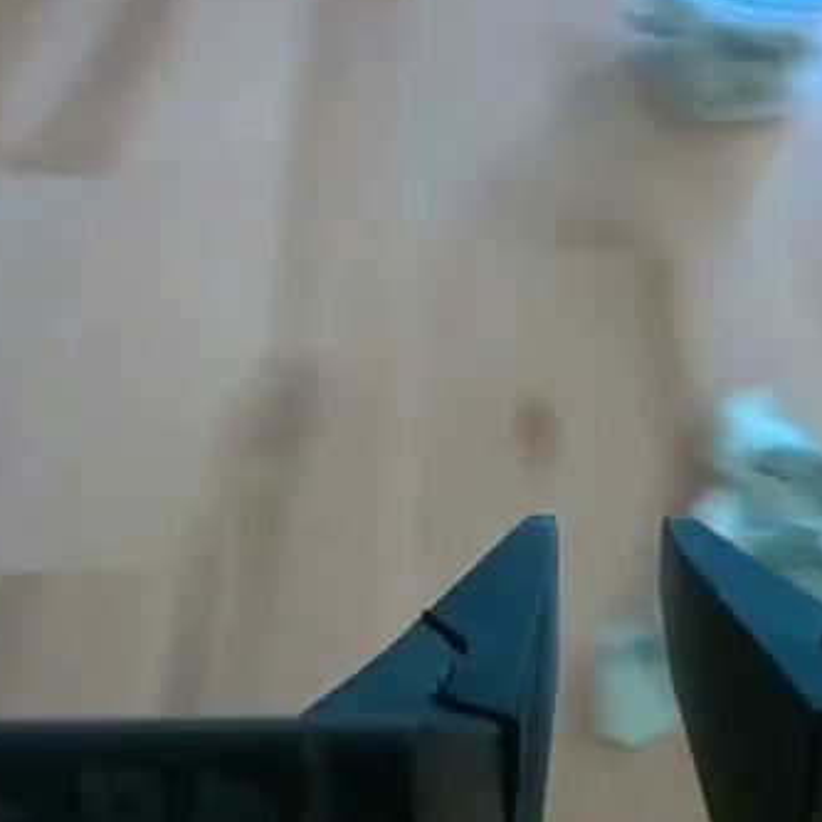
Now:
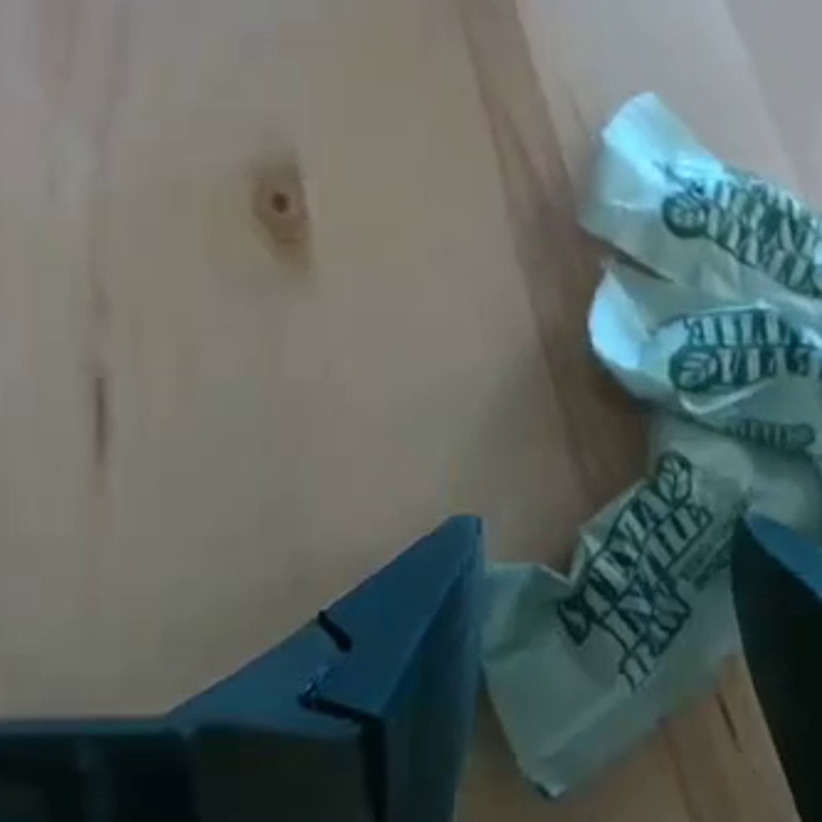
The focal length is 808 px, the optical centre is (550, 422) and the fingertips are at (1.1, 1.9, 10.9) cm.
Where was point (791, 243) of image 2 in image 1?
out of view
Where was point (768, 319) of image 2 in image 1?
[808, 532]
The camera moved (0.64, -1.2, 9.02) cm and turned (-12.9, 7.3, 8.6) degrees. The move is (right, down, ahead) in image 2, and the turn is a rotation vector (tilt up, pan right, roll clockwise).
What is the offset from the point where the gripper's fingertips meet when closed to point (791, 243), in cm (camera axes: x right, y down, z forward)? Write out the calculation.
In image 1: out of view, so can't triangulate
Depth by eye ≈ 13.4 cm
Right of the camera = (x − centre x) × depth ÷ focal length = (791 − 550) × 13.4 ÷ 808 = 4.0 cm
Down from the camera = (y − centre y) × depth ÷ focal length = (243 − 422) × 13.4 ÷ 808 = -3.0 cm
Offset = (right, down, depth) − fingertips = (4.0, -3.0, 13.4) − (1.1, 1.9, 10.9) = (2.9, -4.9, 2.5) cm
Is that point where the fingertips would close? no
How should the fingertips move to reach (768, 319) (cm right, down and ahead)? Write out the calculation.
In image 1: (808, 532)
Lens distortion: small
With the camera's turn undone = (808, 532) rotated by (12.9, -7.3, -8.6) degrees = (698, 318)
Shift in x = 698 − 768 = -70 px
Pixels from centre = 698 − 550 = 148 px
Depth = (focal length × move right − pixels from centre × move ahead) ÷ shift = (808 × 0.64 − 148 × 9.02) ÷ (-70) = (517.12 − 1334.96) ÷ (-70) = -817.84 ÷ (-70) = 11.7 cm
Right of the camera = (x − centre x) × depth ÷ focal length = (768 − 550) × 11.7 ÷ 808 = 3.2 cm
Down from the camera = (y − centre y) × depth ÷ focal length = (319 − 422) × 11.7 ÷ 808 = -1.5 cm
Offset = (right, down, depth) − fingertips = (3.2, -1.5, 11.7) − (1.1, 1.9, 10.9) = (2.1, -3.4, 0.8) cm
Is that point where the fingertips would close? no
